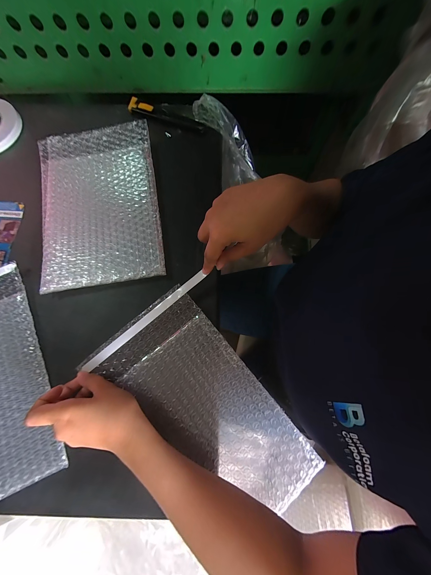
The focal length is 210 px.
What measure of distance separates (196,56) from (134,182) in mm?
365

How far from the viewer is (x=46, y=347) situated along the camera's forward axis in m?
0.30

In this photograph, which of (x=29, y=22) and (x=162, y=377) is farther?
(x=29, y=22)

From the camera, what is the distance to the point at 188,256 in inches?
14.35

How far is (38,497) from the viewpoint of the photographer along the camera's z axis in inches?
9.92

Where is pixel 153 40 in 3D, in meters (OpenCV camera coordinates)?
(-0.132, -0.523, 0.434)

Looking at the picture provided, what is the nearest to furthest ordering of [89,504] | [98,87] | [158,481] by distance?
[158,481] < [89,504] < [98,87]

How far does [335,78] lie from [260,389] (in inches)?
31.25

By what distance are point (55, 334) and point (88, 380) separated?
0.10m

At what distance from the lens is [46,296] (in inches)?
12.36

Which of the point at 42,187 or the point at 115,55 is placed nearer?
the point at 42,187

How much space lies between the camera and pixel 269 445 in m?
0.27

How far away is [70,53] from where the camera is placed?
1.514 feet

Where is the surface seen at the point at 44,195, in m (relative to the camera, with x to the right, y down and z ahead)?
(-0.296, -0.159, 0.355)

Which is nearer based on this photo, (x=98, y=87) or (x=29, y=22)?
(x=29, y=22)

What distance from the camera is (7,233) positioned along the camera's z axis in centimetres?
35.3

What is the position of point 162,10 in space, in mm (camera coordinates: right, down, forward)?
(-103, -532, 394)

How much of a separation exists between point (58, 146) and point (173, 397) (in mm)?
480

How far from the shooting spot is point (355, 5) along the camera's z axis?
1.245 ft

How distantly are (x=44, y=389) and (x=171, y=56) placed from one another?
694 mm

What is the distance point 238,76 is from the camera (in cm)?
49.9

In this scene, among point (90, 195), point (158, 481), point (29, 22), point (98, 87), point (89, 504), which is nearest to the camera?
point (158, 481)

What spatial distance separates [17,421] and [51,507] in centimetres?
11.4
